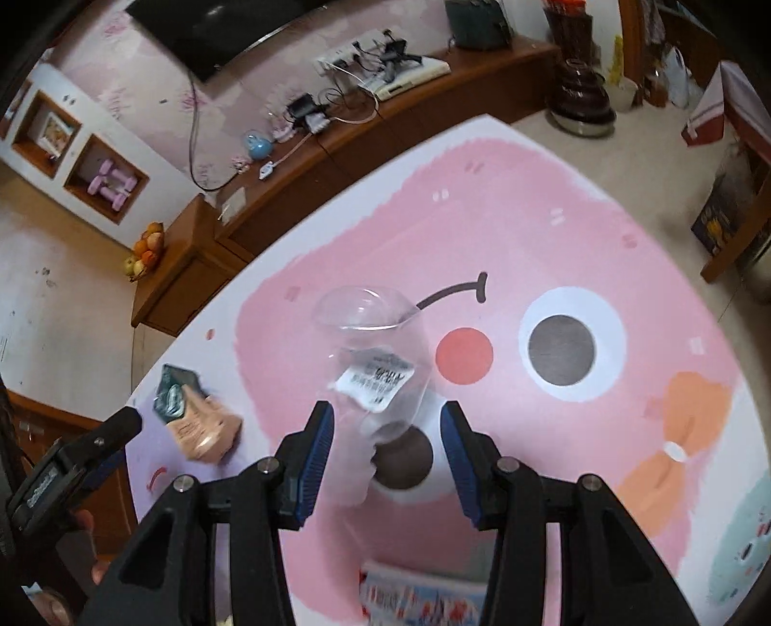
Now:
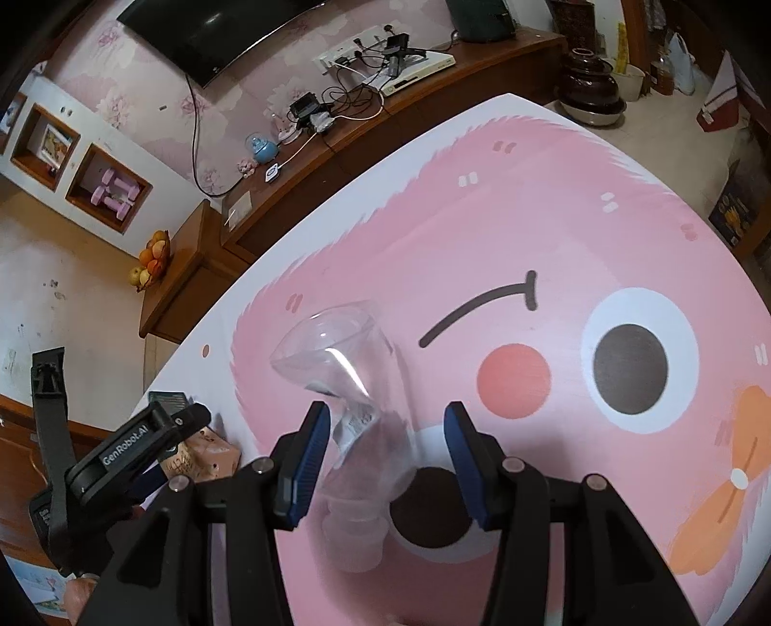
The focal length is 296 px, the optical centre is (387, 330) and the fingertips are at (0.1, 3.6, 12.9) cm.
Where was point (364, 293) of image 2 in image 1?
[351, 286]
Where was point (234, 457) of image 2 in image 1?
[237, 422]
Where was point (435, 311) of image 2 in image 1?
[407, 301]
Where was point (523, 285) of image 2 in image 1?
[476, 283]
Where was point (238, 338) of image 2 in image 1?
[241, 322]
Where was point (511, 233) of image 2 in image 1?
[471, 241]
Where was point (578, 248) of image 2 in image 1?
[525, 254]
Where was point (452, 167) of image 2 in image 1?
[430, 182]
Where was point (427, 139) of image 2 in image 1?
[409, 156]
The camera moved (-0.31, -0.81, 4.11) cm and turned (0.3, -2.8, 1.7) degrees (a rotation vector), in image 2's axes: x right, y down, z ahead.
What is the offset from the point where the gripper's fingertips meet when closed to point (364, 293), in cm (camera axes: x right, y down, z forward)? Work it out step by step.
Same point in image 1: (351, 286)
Lens distortion: small
With the camera's turn undone = (351, 286) rotated by (-0.3, 2.8, -1.7) degrees = (364, 289)
Shift in y = 289 − 293 = -4 px, too small to triangulate
Estimated depth ≈ 17.0 cm
Right of the camera = (x − centre x) × depth ÷ focal length = (364 − 387) × 17.0 ÷ 296 = -1.3 cm
Down from the camera = (y − centre y) × depth ÷ focal length = (293 − 330) × 17.0 ÷ 296 = -2.1 cm
From the fingertips = (right, down, depth) − fingertips = (-1.3, -2.1, 17.0) − (0.1, 3.6, 12.9) = (-1.4, -5.7, 4.1) cm
Would the fingertips close on that exact spot? no
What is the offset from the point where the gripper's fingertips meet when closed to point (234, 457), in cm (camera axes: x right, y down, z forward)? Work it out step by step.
Same point in image 1: (237, 422)
Lens distortion: too large to triangulate
Estimated depth ≈ 16.7 cm
Right of the camera ≈ -10.3 cm
Down from the camera ≈ 8.6 cm
From the fingertips = (right, down, depth) − fingertips = (-10.3, 8.6, 16.7) − (0.1, 3.6, 12.9) = (-10.4, 5.0, 3.8) cm
Would the fingertips close on that exact spot? no
